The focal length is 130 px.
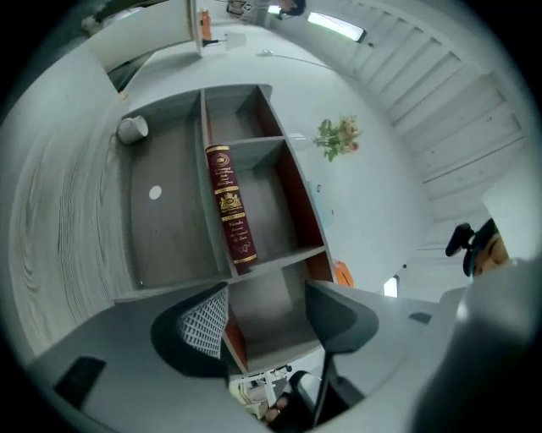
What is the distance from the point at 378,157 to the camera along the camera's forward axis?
646mm

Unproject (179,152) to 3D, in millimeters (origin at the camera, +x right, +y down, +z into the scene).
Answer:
(-342, -242, 387)

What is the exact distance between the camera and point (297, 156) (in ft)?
1.601

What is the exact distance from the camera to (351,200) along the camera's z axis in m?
0.510

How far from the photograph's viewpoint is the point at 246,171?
0.428 m

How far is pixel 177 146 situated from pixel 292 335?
0.810 meters

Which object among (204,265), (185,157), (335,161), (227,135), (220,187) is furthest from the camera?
(335,161)

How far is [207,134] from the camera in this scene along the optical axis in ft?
0.938

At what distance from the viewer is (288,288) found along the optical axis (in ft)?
1.247

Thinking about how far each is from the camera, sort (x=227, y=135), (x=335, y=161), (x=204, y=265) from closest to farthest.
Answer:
1. (x=204, y=265)
2. (x=227, y=135)
3. (x=335, y=161)

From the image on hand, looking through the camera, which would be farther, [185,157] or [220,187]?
[185,157]

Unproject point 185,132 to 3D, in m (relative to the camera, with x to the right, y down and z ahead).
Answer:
(-0.343, -0.344, 0.405)

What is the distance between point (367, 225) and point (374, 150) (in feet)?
1.833

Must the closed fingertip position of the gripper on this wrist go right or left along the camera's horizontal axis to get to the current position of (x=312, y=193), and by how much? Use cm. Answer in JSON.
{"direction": "right", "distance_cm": 10.3}

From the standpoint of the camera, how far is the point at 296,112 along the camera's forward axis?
565mm

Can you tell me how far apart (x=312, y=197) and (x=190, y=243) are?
1.221 ft

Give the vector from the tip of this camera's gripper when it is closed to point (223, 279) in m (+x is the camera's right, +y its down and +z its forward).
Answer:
(-0.104, 0.074, 0.128)

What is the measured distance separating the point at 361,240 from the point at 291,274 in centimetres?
34.6

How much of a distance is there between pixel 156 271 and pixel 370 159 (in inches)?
44.73

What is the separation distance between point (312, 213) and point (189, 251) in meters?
0.368

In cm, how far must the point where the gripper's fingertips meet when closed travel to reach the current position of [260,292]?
31.1

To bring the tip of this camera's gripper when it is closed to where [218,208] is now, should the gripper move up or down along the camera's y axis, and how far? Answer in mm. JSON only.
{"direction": "up", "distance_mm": 69}

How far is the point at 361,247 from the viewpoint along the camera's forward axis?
477 mm

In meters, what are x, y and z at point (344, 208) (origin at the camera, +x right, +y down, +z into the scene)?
(0.306, -0.037, 0.492)

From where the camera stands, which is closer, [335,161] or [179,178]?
[179,178]

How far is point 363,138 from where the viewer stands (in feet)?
2.153

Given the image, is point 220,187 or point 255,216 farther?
point 255,216
